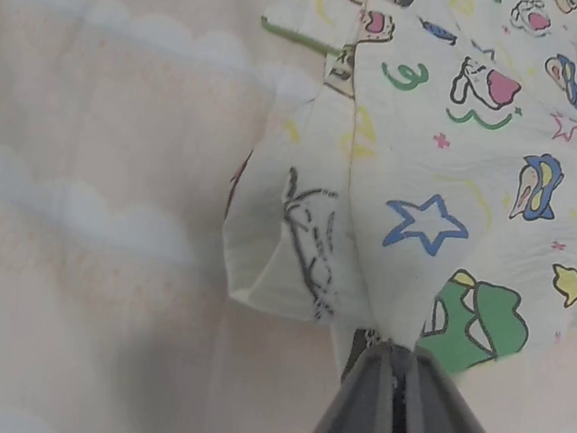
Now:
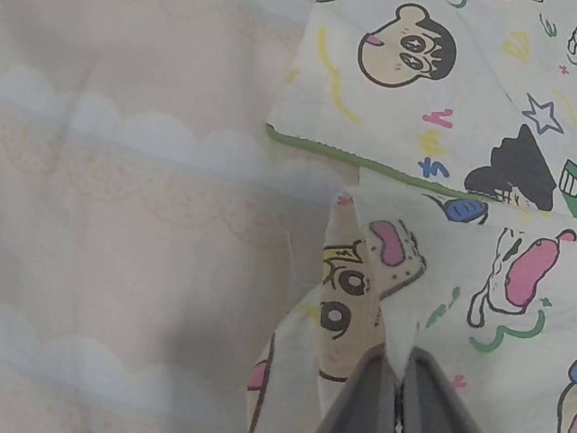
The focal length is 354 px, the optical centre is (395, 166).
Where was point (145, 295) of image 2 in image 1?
[136, 147]
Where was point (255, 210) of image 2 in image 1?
[238, 91]
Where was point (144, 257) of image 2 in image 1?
[140, 118]
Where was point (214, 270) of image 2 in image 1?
[198, 132]
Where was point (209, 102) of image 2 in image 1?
[206, 12]
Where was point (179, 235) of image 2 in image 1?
[172, 103]
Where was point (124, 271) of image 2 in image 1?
[121, 127]
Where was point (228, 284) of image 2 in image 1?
[210, 144]
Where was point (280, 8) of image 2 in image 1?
out of view
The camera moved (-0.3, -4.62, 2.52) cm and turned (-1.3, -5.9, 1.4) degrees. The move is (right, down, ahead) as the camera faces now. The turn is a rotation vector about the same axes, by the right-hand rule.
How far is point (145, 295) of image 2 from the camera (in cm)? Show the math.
In image 1: (136, 147)
Lens distortion: too large to triangulate
Depth by eye ≈ 9.0 cm
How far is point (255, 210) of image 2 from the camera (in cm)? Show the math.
In image 1: (238, 91)
Lens distortion: too large to triangulate
Depth by eye ≈ 11.2 cm
